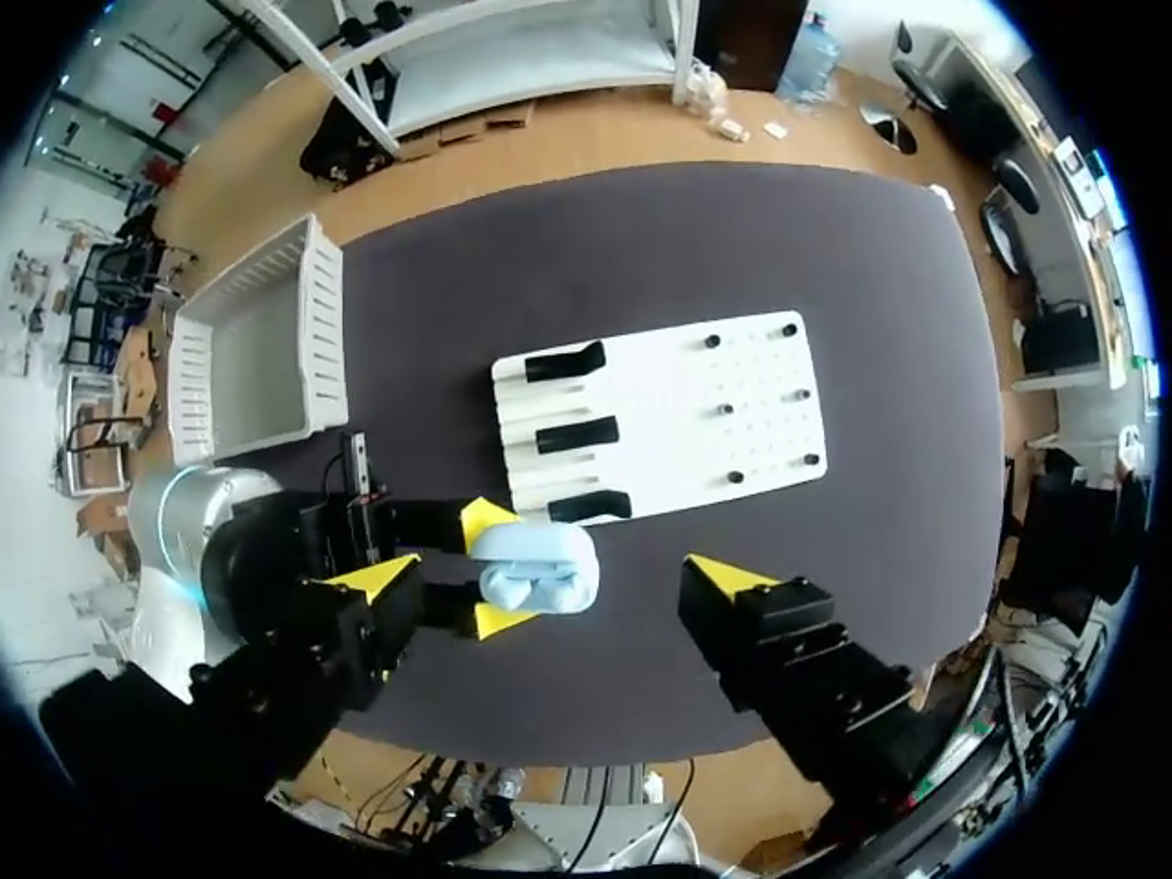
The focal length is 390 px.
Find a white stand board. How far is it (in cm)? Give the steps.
Pixel: (685, 453)
Edges: (645, 332), (675, 510)
Size in pixels = sqrt((675 - 645)**2 + (510 - 332)**2) = 181 px
True size ~ 16.0 cm
Distance from the camera = focal length * true size / size in pixels = 390 * 16.0 / 181 = 34.5 cm
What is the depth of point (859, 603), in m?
0.30
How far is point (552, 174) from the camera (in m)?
1.10
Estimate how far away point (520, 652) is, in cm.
34.9
